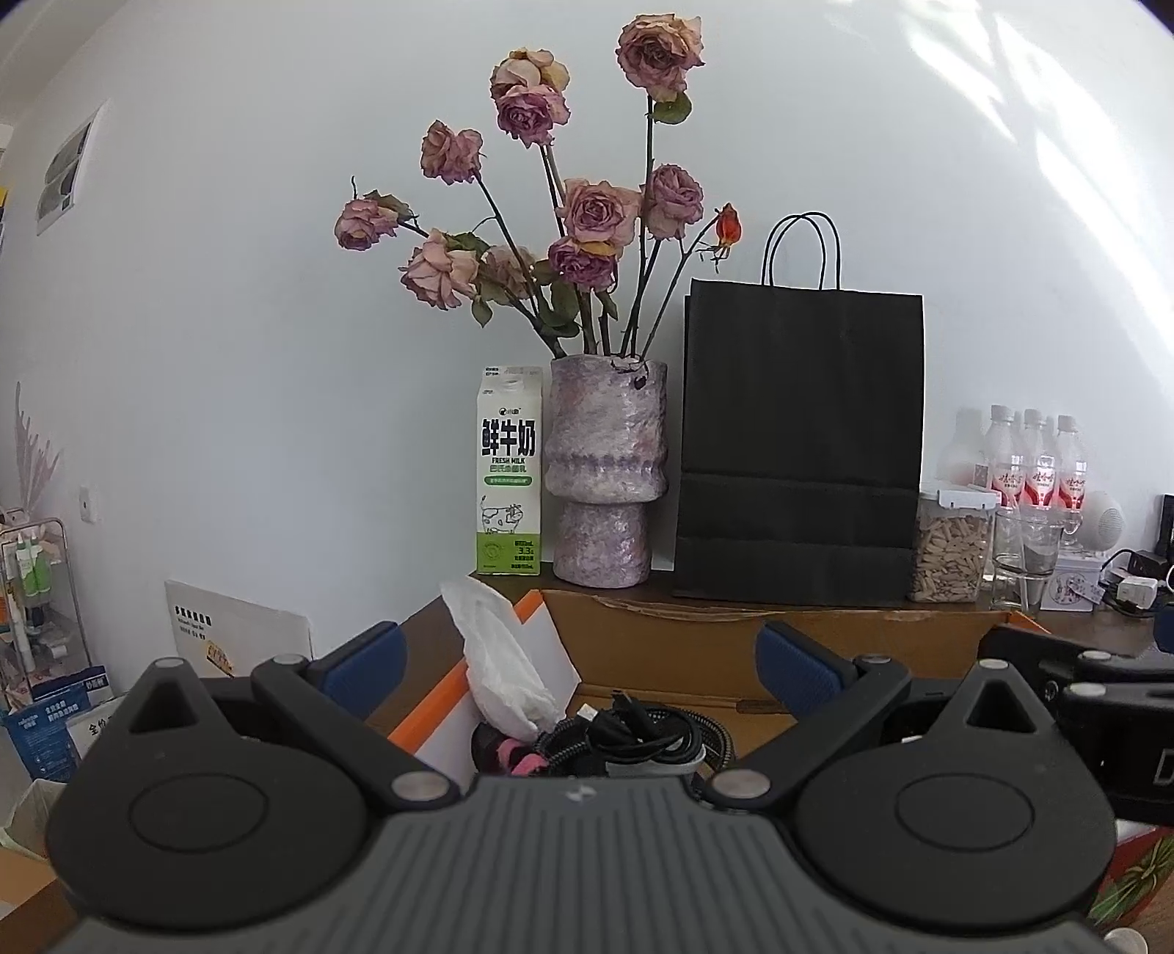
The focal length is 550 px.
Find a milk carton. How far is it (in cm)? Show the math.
Location: (508, 470)
Opposite edges: (507, 574), (510, 366)
Apparent span = √((510 - 507)² + (574 - 366)²) = 208 px
Actual span ≈ 23.6 cm
Distance = focal length × actual span / apparent span = 550 × 23.6 / 208 = 62.4 cm
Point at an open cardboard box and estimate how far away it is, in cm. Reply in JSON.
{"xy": [734, 646], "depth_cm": 32.3}
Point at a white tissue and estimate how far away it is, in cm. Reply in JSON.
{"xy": [500, 668], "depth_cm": 21.2}
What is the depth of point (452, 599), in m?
0.219
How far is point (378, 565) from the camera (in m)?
0.758
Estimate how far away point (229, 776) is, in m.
0.052
